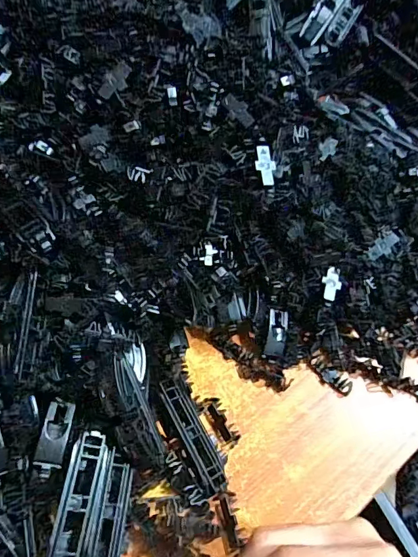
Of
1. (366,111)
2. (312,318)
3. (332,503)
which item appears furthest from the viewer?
(366,111)

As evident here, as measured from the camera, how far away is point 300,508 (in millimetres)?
265

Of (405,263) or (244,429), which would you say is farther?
(405,263)

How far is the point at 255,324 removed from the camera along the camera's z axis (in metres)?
0.302

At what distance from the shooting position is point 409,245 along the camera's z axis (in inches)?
13.55

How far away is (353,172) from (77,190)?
21.4 centimetres

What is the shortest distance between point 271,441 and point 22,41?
0.330 m

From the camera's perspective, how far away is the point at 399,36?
44.8cm

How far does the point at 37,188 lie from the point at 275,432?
0.228m

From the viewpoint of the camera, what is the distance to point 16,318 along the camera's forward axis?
253 millimetres

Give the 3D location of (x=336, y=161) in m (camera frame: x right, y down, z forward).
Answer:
(0.100, -0.092, 0.330)

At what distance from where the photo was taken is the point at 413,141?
1.415ft

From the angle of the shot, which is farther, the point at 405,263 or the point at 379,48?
the point at 379,48

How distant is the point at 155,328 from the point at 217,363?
60mm

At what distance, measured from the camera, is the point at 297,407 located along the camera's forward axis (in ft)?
0.983

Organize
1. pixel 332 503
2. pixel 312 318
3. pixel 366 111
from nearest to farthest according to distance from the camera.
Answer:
pixel 332 503, pixel 312 318, pixel 366 111

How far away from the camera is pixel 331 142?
32.8cm

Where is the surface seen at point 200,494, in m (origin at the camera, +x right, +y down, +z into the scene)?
(-0.005, 0.130, 0.252)

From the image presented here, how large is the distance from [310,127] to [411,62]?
0.204 meters

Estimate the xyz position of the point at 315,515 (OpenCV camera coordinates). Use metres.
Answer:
(0.067, 0.149, 0.263)

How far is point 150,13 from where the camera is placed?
0.280 m

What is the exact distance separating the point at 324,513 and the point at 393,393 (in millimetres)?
100
